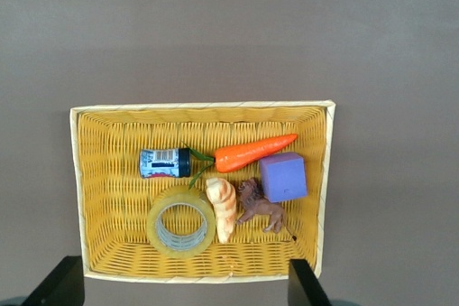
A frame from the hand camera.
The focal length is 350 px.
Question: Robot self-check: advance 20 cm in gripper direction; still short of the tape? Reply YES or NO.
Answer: YES

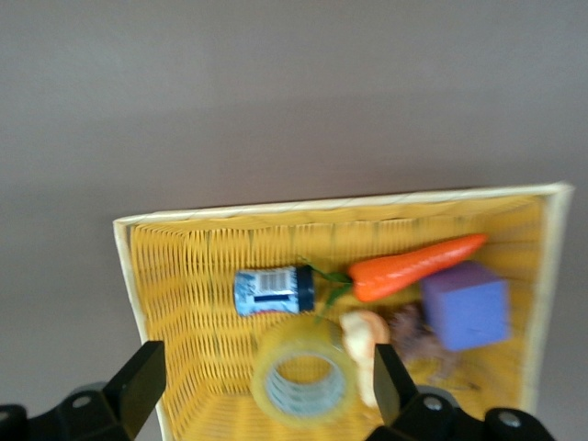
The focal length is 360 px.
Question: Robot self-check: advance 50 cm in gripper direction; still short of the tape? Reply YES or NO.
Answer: NO

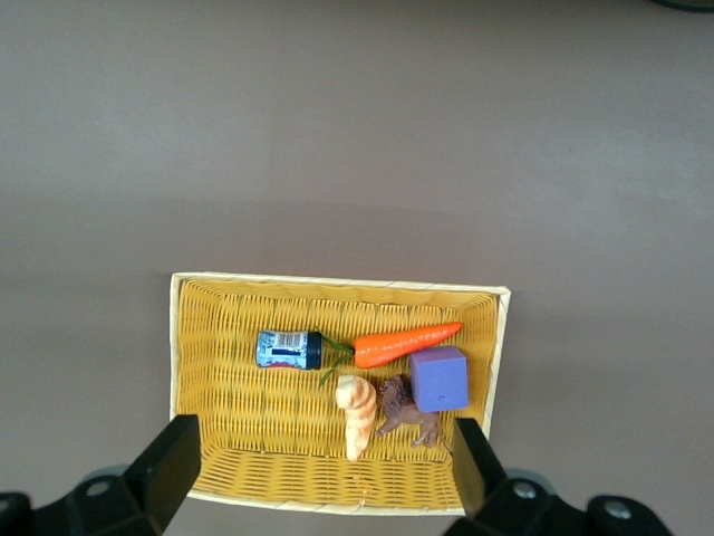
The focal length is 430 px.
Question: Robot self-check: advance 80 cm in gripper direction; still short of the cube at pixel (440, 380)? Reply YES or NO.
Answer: NO

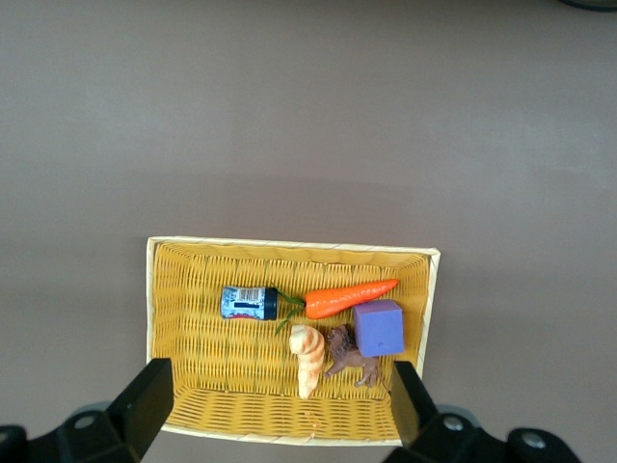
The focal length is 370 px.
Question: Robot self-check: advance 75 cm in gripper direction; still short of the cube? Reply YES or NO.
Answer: NO

